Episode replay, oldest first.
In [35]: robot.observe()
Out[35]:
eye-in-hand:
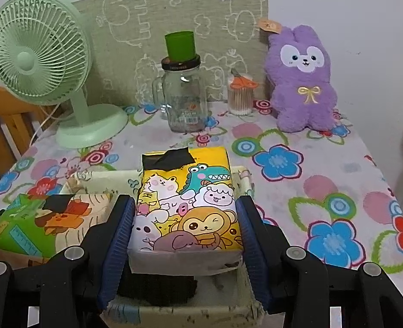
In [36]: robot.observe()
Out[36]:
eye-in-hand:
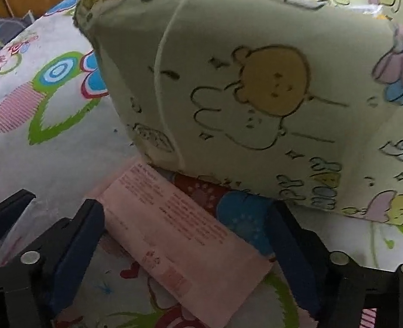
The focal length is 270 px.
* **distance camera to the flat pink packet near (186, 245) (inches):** 5
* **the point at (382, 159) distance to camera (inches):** 3
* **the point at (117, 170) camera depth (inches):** 6
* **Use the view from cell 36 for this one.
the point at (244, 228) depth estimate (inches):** 5
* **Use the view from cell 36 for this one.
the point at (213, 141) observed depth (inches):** 3
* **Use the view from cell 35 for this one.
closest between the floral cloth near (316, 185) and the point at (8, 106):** floral cloth near (316, 185)
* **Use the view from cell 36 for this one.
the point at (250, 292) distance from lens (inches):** 4
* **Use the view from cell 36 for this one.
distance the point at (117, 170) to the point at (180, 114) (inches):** 3
